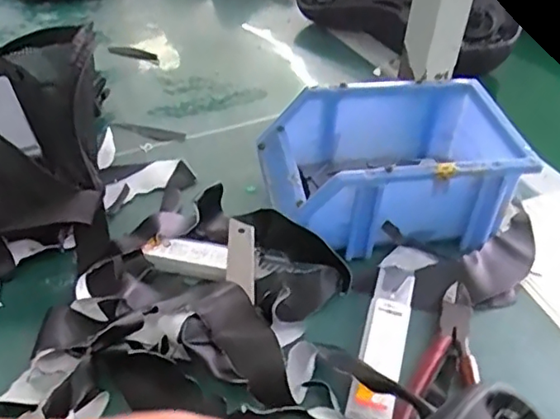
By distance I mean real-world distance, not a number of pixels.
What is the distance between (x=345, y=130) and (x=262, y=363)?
0.230 m

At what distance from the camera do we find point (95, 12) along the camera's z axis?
0.766 m

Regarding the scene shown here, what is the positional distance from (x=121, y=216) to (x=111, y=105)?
0.168m

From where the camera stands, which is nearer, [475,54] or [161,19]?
[475,54]

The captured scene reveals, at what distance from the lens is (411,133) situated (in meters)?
0.503

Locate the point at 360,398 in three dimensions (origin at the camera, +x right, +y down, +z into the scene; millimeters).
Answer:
(45, 106, 329)

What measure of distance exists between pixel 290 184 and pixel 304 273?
6.5cm

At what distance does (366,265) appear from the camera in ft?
1.373

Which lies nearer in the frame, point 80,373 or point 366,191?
point 80,373

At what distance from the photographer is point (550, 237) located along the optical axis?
0.454m

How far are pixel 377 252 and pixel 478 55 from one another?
0.319 meters

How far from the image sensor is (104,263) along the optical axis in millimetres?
397

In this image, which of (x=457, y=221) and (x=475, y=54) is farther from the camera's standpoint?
(x=475, y=54)

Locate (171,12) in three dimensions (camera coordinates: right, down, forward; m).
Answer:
(-0.174, -0.316, 0.941)

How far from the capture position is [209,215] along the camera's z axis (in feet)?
1.439

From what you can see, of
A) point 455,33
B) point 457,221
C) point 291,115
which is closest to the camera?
point 457,221

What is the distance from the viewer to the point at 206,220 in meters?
0.437

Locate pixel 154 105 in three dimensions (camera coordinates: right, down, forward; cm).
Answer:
(-12.5, -10.4, 58.8)

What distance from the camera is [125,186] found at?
1.550ft

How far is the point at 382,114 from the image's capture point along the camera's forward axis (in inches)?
19.25

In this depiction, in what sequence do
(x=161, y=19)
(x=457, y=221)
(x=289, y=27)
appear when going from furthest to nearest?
(x=161, y=19), (x=289, y=27), (x=457, y=221)

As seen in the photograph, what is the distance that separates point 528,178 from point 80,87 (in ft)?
1.215

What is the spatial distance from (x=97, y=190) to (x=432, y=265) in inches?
9.37
